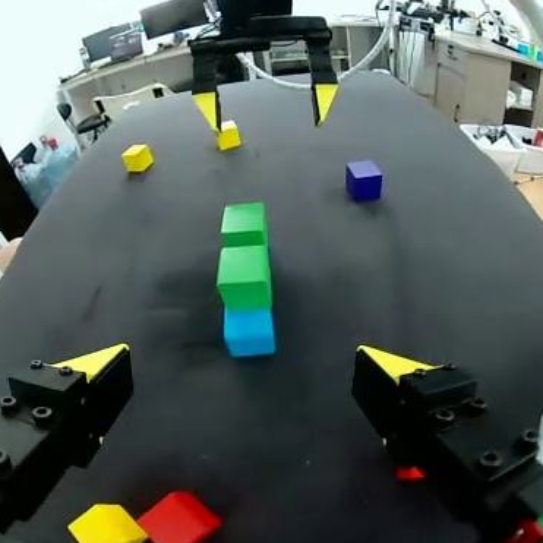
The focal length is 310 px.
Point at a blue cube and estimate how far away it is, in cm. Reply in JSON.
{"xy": [248, 327], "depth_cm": 19.1}
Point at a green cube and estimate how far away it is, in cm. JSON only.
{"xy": [245, 281], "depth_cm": 18.3}
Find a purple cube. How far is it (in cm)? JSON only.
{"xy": [365, 179], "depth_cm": 28.6}
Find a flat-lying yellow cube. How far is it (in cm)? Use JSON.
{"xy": [136, 157], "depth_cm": 42.2}
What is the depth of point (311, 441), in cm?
15.5
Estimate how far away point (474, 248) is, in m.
0.23
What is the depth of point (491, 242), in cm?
22.9
